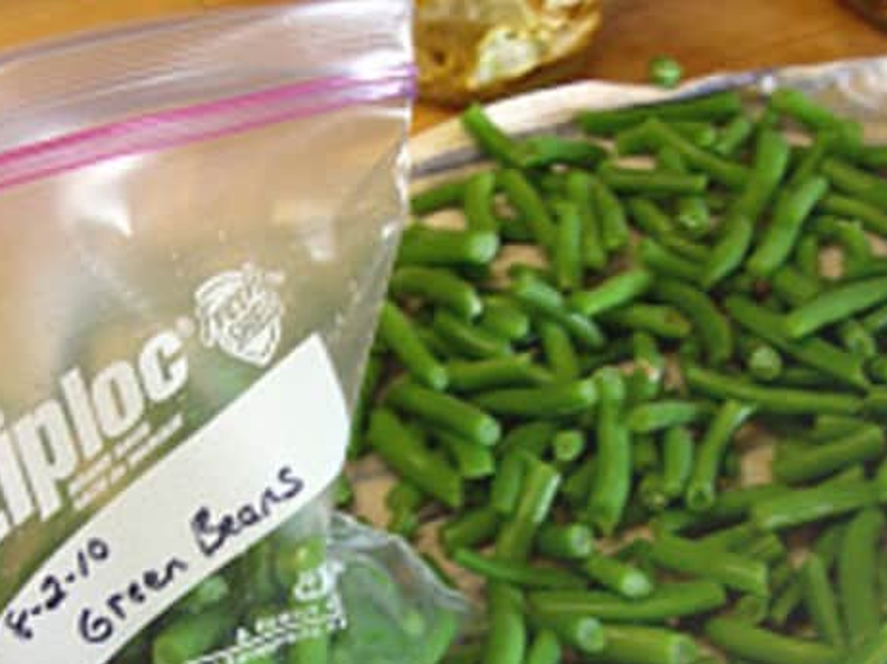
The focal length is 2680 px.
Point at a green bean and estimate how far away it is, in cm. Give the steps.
Location: (630, 609)
Edge pixels: (530, 607), (726, 601)
Apparent size = √((726 - 530)² + (607 - 601)²) = 196 px
Physical size ≈ 5.1 cm
Depth = focal length · physical size / apparent size = 2680 · 5.1 / 196 = 69.7 cm
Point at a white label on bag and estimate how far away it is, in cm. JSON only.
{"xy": [167, 534], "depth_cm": 60.4}
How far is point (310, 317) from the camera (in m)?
0.613
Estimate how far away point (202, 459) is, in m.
0.603
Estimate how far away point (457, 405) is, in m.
0.743
